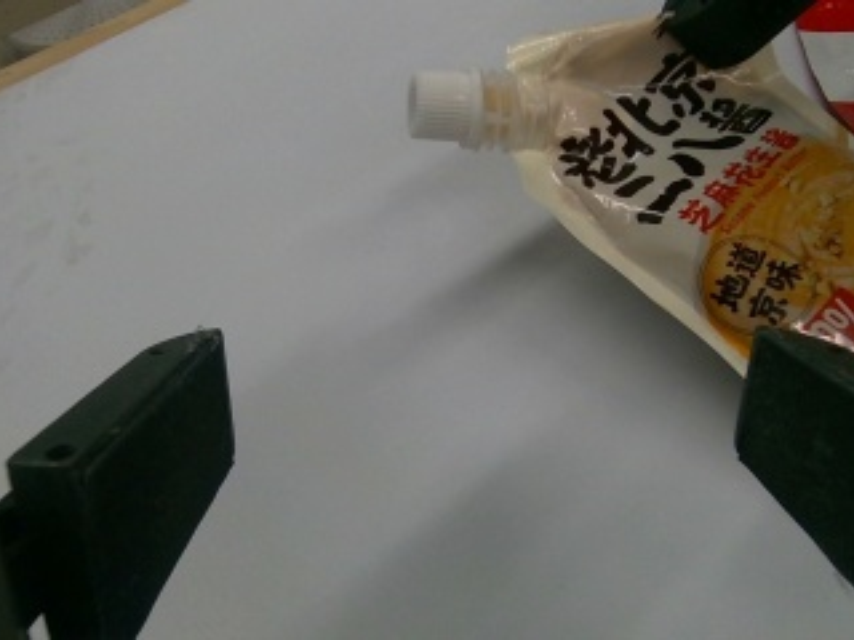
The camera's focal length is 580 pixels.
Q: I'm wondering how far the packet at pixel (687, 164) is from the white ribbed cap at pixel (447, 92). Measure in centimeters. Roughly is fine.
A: 7 cm
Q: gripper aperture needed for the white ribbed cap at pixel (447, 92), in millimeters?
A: 18 mm
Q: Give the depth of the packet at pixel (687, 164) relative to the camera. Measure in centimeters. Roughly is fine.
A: 15 cm
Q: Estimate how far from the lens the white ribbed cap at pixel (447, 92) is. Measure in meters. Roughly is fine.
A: 0.15 m
